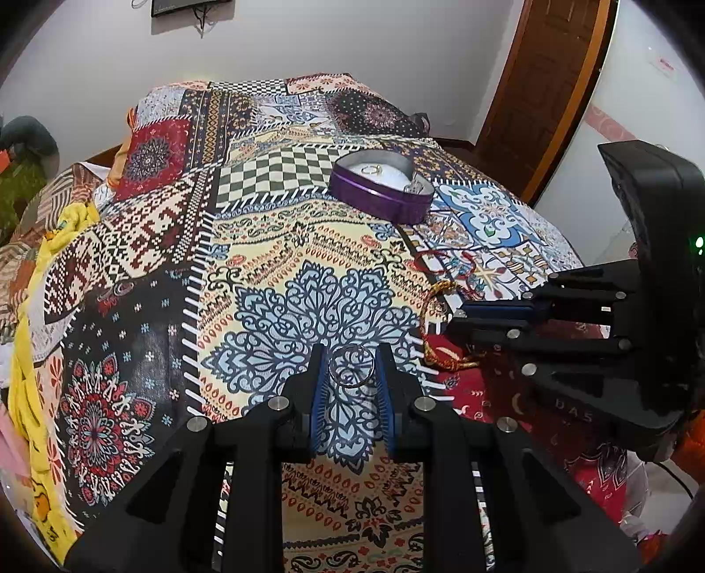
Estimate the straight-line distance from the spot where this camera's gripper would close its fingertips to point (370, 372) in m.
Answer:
0.024

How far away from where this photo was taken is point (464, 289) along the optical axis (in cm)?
19.1

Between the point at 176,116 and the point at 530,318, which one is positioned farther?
the point at 176,116

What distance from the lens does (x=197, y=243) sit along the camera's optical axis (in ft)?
0.651

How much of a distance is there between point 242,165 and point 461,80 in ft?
6.663

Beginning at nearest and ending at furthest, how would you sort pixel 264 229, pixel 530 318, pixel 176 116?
pixel 530 318 < pixel 264 229 < pixel 176 116

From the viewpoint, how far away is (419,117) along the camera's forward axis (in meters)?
1.429

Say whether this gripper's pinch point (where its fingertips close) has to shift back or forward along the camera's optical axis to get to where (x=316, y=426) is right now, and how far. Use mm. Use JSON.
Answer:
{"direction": "back", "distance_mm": 56}

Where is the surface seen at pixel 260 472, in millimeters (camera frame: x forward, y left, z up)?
(51, 22, -45)

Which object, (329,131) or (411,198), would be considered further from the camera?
(329,131)

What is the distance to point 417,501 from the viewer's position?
9.6cm

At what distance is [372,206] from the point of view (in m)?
0.240

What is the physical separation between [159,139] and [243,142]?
0.200 metres

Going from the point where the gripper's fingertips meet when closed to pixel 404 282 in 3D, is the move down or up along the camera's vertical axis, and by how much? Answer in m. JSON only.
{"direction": "up", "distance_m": 0.036}

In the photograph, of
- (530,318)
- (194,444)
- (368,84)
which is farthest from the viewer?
(368,84)

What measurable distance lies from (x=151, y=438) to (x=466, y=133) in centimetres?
253.3

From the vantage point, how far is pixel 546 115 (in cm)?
119.7

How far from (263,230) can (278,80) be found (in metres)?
0.771

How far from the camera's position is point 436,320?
0.568ft

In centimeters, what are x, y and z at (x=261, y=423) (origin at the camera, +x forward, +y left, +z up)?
(6.8, 2.7, -4.1)

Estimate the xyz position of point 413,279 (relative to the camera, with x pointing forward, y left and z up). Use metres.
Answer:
(0.195, -0.044, 0.003)

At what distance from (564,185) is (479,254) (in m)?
1.136

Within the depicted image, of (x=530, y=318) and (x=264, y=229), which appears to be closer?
(x=530, y=318)

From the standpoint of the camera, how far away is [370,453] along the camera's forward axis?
11.5 cm

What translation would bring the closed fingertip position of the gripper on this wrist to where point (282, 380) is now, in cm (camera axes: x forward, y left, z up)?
(1.1, 4.0, -1.9)

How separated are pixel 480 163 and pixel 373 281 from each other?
2.236 metres

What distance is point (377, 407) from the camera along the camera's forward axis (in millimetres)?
133
